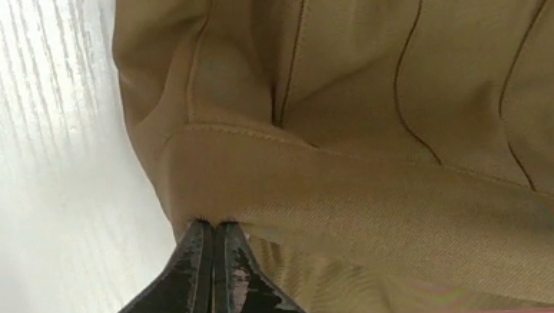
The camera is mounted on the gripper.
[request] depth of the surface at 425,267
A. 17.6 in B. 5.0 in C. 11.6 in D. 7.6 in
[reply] D
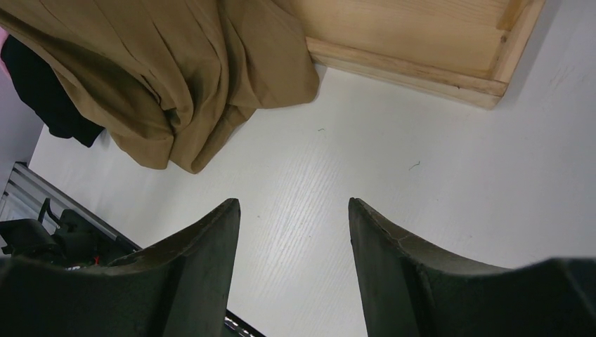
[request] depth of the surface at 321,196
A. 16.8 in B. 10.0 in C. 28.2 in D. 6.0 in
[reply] A
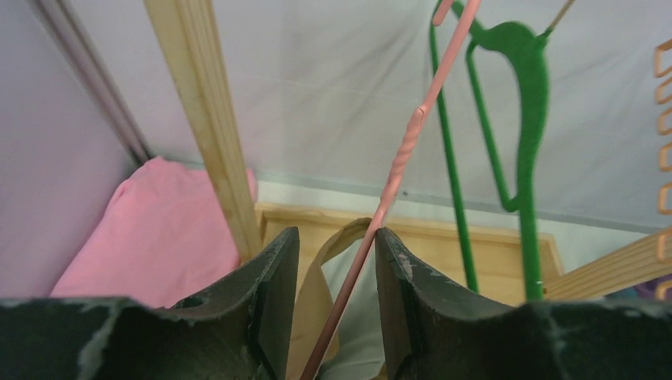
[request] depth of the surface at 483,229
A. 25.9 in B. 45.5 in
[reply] A
